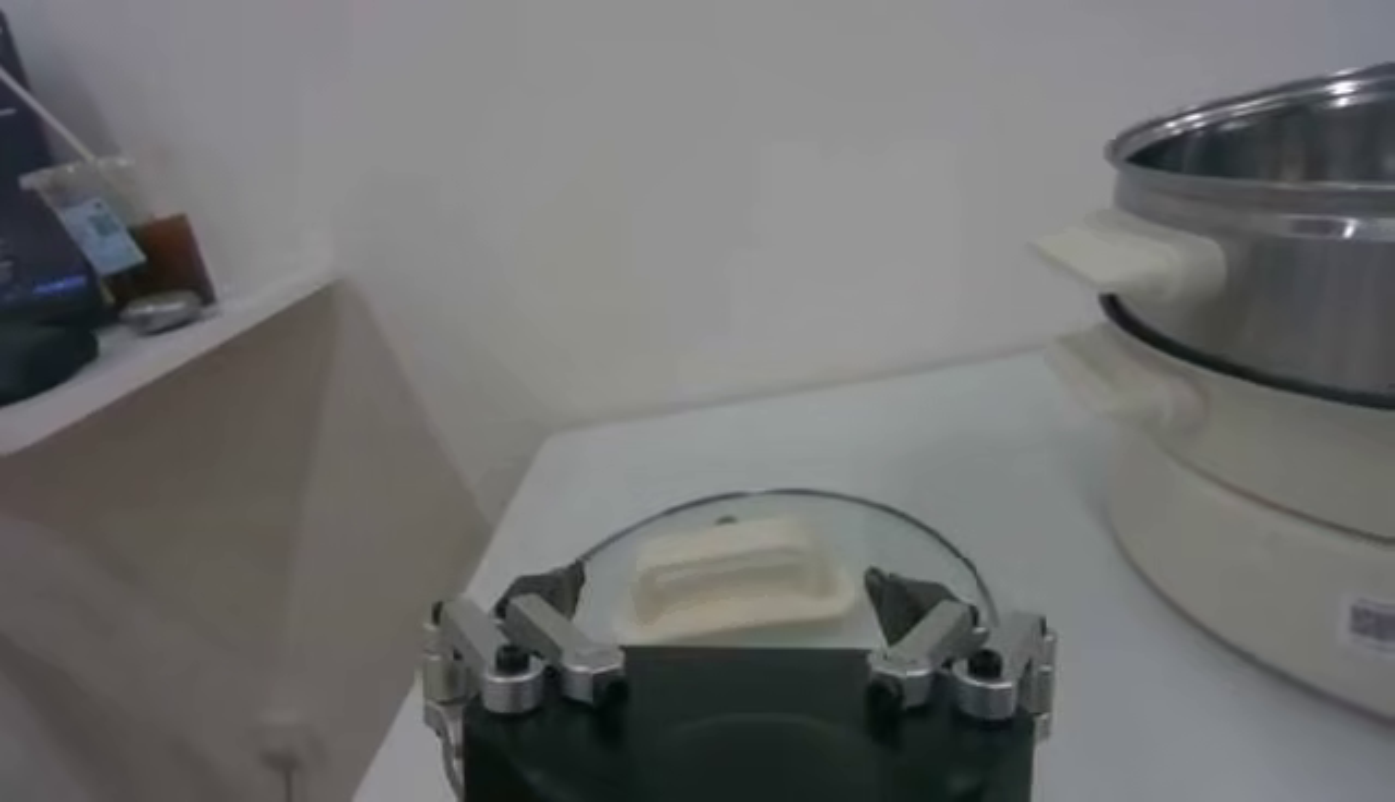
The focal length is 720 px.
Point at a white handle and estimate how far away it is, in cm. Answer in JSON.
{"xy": [1141, 260], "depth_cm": 27.4}
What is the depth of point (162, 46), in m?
0.619
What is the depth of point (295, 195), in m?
0.659
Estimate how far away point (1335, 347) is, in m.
0.240
